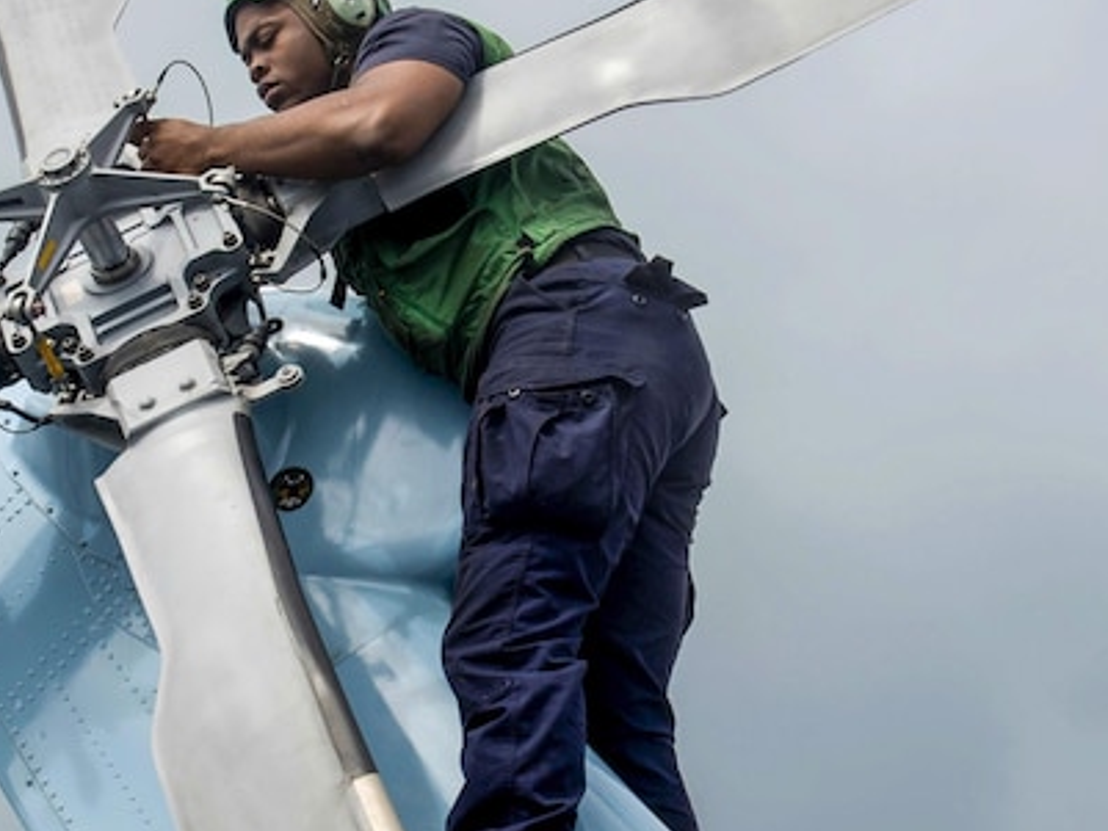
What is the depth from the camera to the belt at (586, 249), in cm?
649.6
